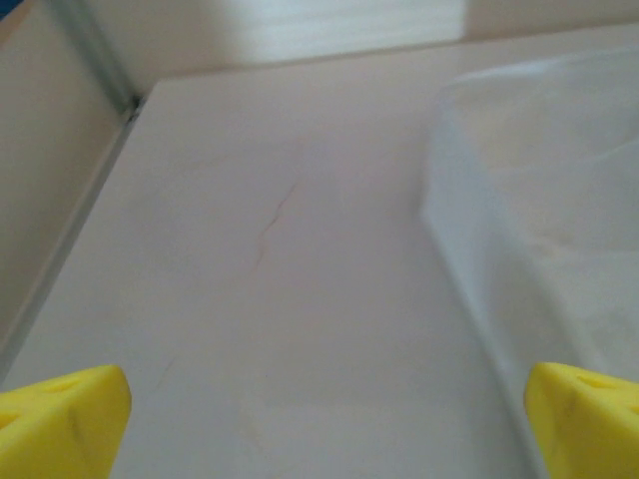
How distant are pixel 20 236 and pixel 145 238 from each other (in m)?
0.132

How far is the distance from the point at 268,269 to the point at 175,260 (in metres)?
0.084

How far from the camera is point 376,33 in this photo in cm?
48.5

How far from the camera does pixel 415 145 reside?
37.8cm

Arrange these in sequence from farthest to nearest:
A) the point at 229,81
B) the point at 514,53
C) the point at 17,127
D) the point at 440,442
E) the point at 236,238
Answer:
the point at 229,81 > the point at 514,53 > the point at 17,127 > the point at 236,238 > the point at 440,442

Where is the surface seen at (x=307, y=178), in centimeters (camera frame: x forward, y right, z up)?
(37.3, -1.2, 5.8)

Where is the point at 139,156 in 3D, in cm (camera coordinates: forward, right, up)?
(43.5, -20.2, 9.2)

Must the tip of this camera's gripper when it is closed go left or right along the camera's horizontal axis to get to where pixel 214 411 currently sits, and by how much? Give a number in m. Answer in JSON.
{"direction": "left", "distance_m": 0.070}

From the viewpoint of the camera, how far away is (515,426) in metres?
0.223

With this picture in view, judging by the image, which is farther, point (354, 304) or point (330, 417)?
point (354, 304)

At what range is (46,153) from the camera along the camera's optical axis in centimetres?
41.7

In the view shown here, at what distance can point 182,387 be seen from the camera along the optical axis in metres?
0.265

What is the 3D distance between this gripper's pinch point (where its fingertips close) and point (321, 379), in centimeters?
17.1

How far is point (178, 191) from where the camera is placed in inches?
15.32

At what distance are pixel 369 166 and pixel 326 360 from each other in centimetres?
19.0

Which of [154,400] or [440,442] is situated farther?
[154,400]

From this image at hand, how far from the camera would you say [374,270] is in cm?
30.0

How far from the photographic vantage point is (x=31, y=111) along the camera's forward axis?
403mm

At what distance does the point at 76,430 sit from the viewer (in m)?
0.076

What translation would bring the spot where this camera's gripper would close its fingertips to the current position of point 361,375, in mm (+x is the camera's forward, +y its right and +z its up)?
(159, 25, -53)

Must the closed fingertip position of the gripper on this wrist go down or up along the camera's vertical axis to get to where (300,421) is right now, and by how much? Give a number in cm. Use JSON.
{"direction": "down", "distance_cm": 7.8}

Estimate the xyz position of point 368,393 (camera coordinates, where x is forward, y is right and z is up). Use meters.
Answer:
(0.246, 0.031, -0.097)

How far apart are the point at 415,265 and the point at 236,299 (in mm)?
140

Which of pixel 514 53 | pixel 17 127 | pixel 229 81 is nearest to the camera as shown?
pixel 17 127

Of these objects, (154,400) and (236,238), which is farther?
(236,238)

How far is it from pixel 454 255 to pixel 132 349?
9.69 inches

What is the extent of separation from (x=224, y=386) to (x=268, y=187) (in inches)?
7.32
